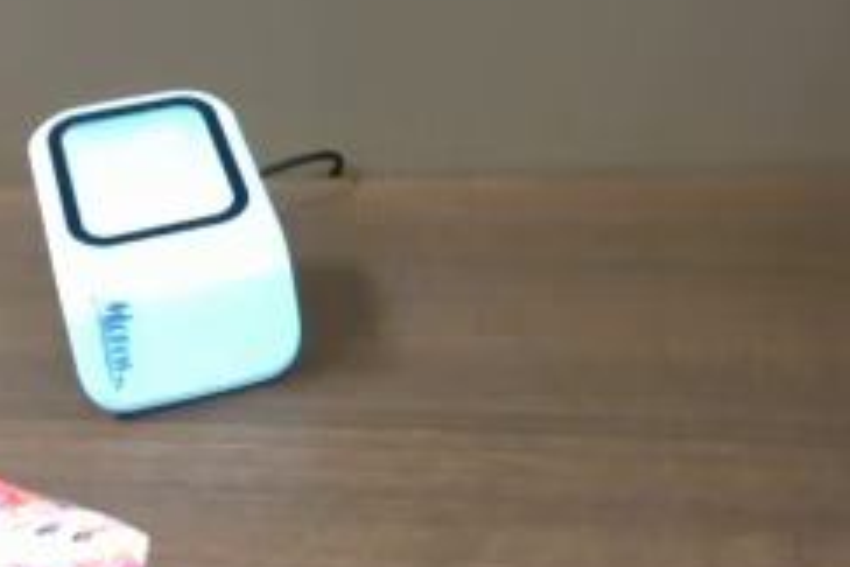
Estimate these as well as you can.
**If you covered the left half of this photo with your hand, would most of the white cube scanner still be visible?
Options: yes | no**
no

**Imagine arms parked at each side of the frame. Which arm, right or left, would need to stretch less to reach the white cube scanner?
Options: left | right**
left

